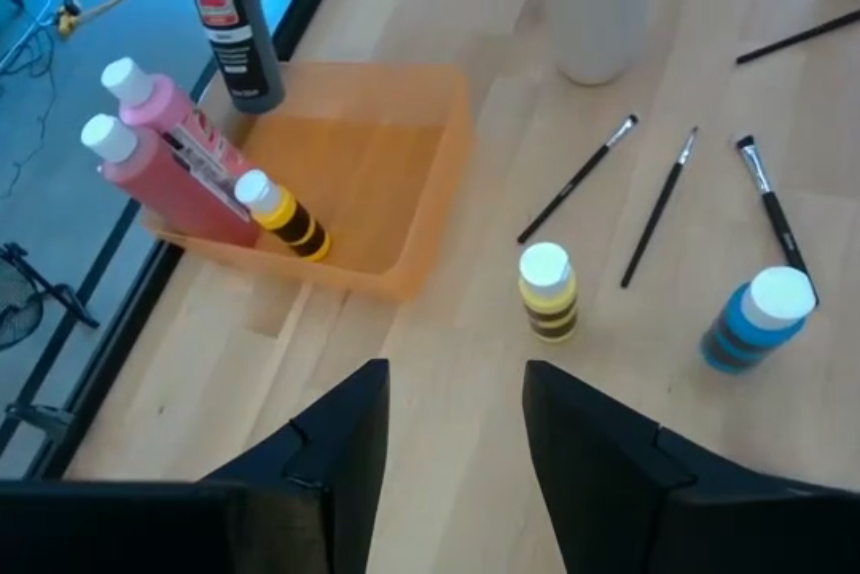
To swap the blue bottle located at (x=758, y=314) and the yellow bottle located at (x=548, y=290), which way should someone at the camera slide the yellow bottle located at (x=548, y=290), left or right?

right

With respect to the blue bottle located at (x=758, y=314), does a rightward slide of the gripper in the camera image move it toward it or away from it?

toward it

